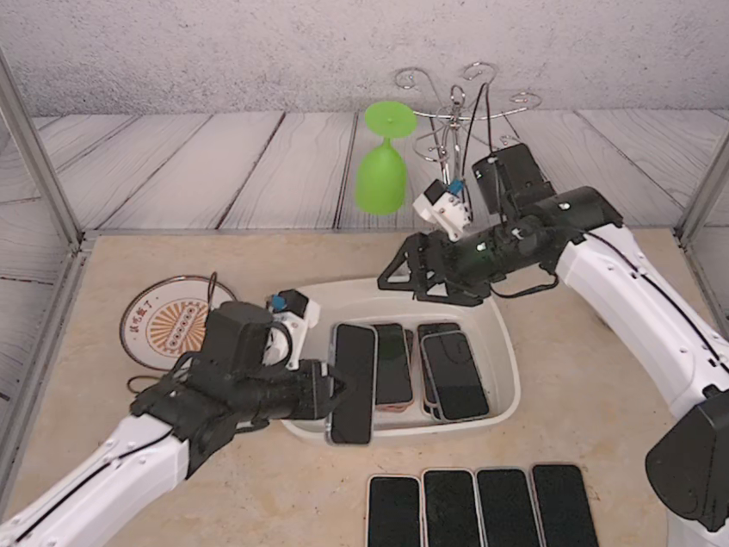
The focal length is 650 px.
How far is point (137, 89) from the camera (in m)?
1.049
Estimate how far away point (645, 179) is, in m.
1.189
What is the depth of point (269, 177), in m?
1.185
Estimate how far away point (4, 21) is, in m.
0.955
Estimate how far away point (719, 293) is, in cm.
120.0
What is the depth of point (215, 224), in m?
1.268
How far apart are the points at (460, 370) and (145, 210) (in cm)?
66.5
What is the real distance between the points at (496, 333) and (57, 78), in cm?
79.7
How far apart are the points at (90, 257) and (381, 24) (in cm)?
67.8
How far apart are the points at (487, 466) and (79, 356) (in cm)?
66.9
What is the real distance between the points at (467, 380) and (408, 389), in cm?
9.0
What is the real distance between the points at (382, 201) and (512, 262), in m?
0.335
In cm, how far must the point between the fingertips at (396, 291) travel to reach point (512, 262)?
16.5
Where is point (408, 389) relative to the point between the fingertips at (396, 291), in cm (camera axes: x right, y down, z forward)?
3.1, 15.1, 16.3
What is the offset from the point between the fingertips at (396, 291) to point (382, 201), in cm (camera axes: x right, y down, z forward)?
-0.7, -13.6, 18.3
